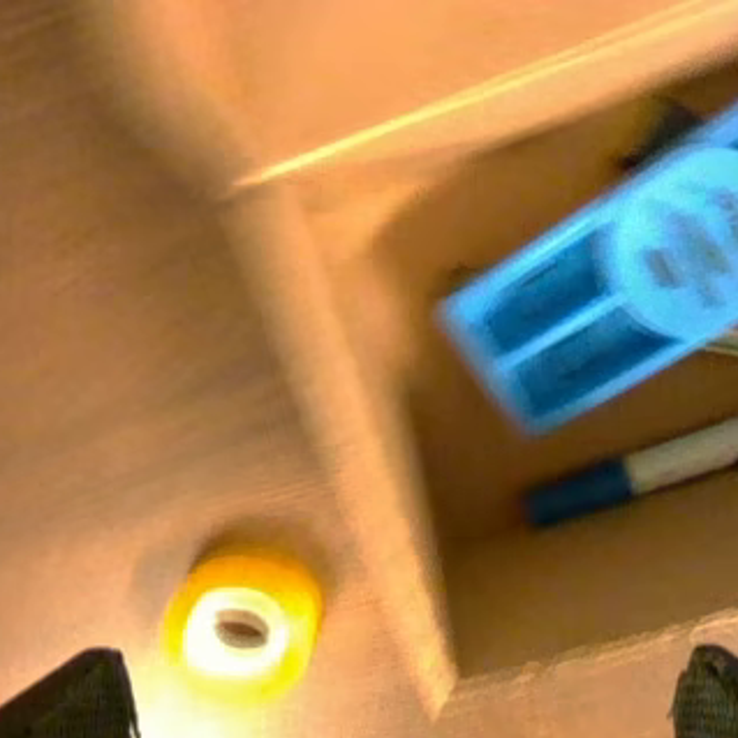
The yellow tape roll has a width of 2.1in.
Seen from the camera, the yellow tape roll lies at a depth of 11.0in.
